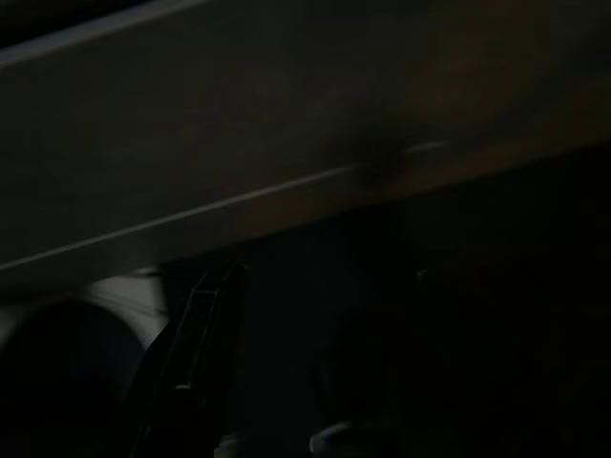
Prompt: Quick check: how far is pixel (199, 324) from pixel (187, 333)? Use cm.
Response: 0.3cm.

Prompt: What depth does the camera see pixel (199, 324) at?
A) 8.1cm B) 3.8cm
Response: A

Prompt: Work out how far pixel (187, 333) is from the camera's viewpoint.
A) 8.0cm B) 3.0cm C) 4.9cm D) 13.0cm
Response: A

